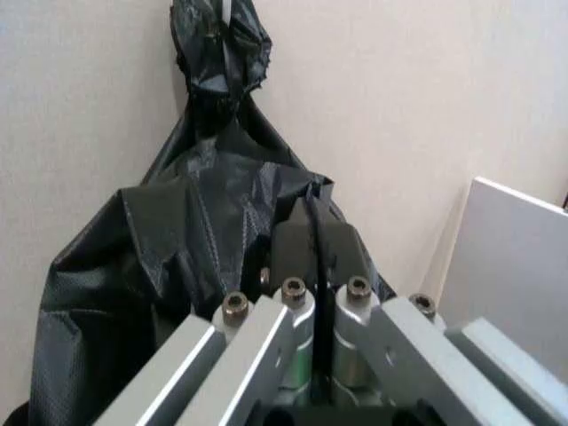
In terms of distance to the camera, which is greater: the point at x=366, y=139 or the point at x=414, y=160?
The point at x=414, y=160
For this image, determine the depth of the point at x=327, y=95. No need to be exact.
366mm
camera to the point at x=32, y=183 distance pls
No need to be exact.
217mm
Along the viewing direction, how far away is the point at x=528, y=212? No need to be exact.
583mm
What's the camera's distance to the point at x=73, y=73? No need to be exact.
213mm
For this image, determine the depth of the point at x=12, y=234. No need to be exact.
219mm
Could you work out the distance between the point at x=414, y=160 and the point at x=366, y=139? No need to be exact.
144mm
